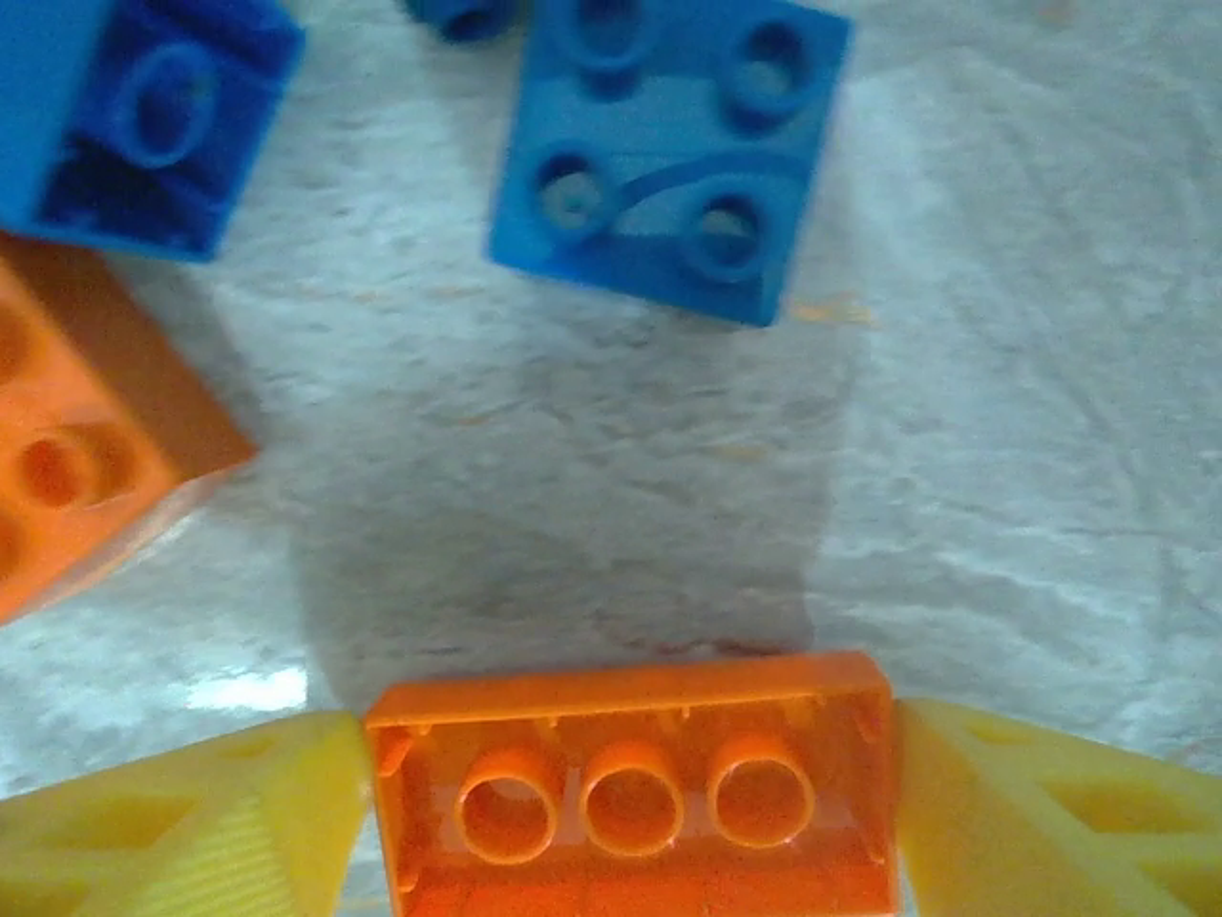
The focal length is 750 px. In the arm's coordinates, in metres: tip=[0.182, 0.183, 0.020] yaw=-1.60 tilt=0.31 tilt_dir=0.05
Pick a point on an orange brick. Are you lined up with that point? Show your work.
Orange brick: at (632, 824)
Spot straight below the gripper: (622, 741)
Offset right in the picture ≈ 0.001 m
Offset up in the picture ≈ -0.010 m
Picture right, in the arm's axes = (cos(yaw), sin(yaw)) = (cos(-1.60), sin(-1.60)) = (-0.029, -1.000)
Picture up, in the arm's axes = (-sin(yaw), cos(yaw)) = (1.000, -0.029)
Move = offset right × picture right + offset up × picture up = 0.001 × (-0.029, -1.000) + (-0.010) × (1.000, -0.029) = (-0.010, -0.001) m
Goal = tip + move = (0.182, 0.183) + (-0.010, -0.001) = (0.172, 0.182) m
Length of the move = √((-0.010)² + (-0.001)²) = 0.010 m
Lined up (within 0.02 m)? 0.010 < 0.02, so yes
